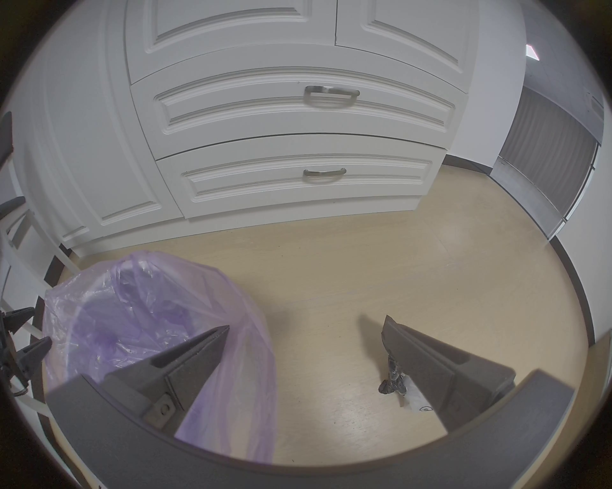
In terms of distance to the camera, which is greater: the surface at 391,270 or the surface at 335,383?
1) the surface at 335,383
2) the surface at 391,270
2) the surface at 391,270
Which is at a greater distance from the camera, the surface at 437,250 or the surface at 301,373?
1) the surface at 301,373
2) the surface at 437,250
2) the surface at 437,250
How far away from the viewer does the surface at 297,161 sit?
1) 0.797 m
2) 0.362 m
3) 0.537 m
2) 0.362 m
